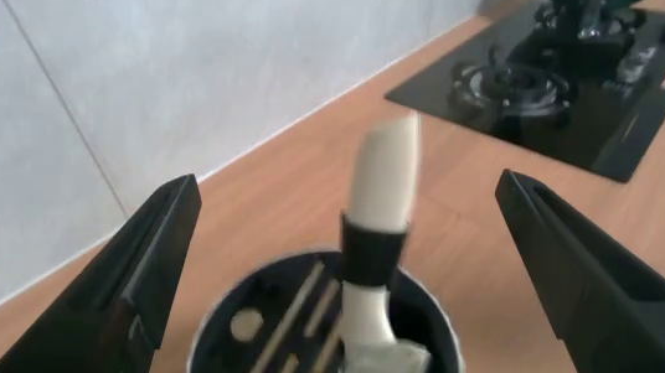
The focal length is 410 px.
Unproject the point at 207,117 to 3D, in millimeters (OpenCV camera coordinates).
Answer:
(-189, -104, 614)

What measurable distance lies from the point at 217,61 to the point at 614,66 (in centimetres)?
76.0

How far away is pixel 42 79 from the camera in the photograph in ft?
1.419

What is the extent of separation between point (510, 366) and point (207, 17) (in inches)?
21.78

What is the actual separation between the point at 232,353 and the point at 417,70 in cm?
78.8

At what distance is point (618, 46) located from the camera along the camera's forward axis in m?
0.877

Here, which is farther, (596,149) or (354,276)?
(596,149)

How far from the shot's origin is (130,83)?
0.504 meters

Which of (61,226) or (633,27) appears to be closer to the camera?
(61,226)

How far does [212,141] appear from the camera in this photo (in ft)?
2.095

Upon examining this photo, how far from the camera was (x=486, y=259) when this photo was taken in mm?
480

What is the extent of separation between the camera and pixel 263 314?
23.1cm

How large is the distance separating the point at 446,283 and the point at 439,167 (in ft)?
0.695

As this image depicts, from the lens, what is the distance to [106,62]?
1.556 ft

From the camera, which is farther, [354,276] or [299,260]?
[299,260]

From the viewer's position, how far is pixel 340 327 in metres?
0.218

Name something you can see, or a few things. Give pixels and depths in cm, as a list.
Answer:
- black gas stove (545, 77): 78.6 cm
- holder (439, 336): 21.8 cm
- knife handle (383, 174): 18.0 cm

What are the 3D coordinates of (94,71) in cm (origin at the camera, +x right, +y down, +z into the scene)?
(-27.6, -13.4, 46.8)
